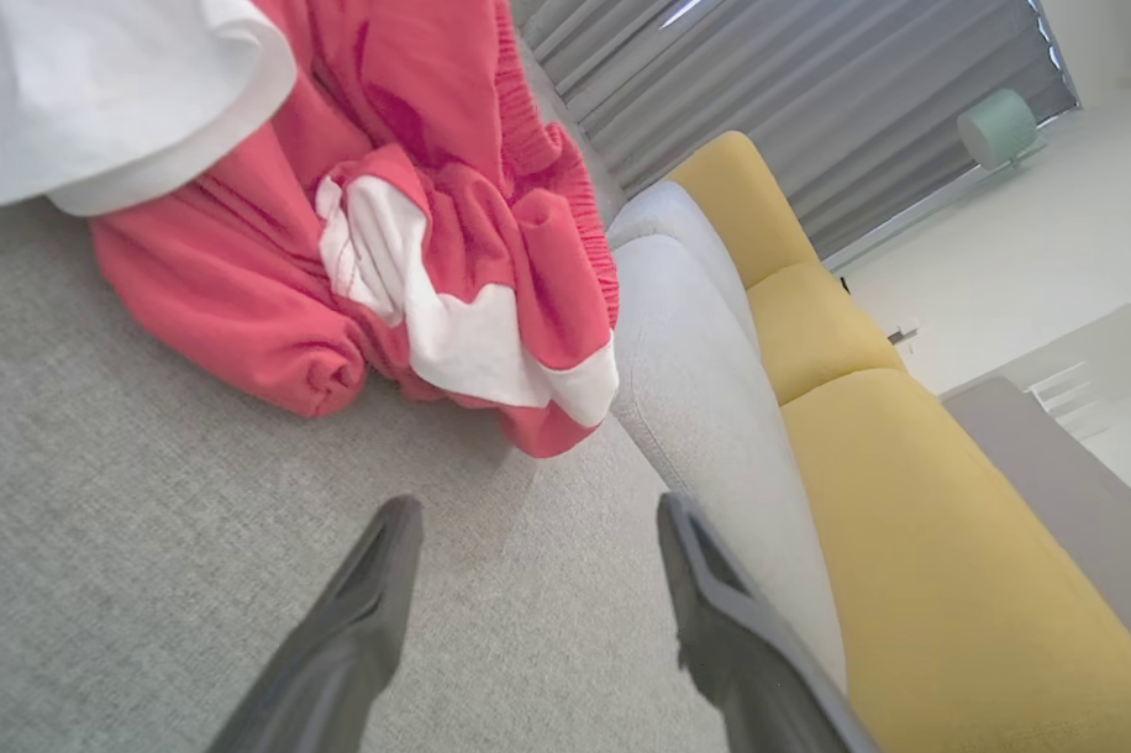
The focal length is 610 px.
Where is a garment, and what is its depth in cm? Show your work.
Pixel: (384, 240)
Opposite edges: (91, 225), (600, 225)
Size in the image = 600 − 91 = 509 px
True size ≈ 15.6 cm
Depth = focal length × true size / size in the image = 610 × 15.6 / 509 = 18.7 cm
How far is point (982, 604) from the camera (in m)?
0.842
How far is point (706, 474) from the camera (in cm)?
67.7
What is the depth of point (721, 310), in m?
1.336
